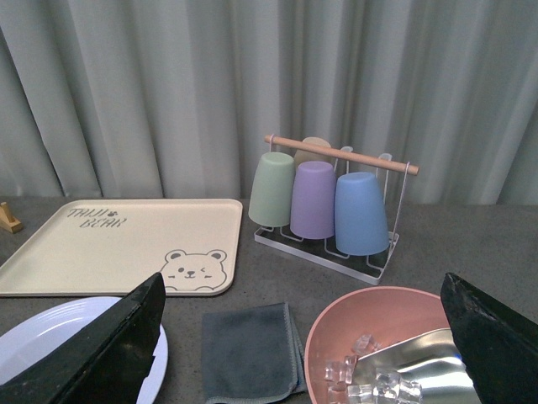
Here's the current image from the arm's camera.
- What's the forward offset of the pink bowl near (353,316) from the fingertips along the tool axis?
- About 18.6 centimeters along the axis.
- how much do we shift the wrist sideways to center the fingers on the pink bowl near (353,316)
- Maybe 8.5 centimeters to the right.
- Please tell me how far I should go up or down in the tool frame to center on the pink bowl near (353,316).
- Move the gripper 22.3 centimeters down.
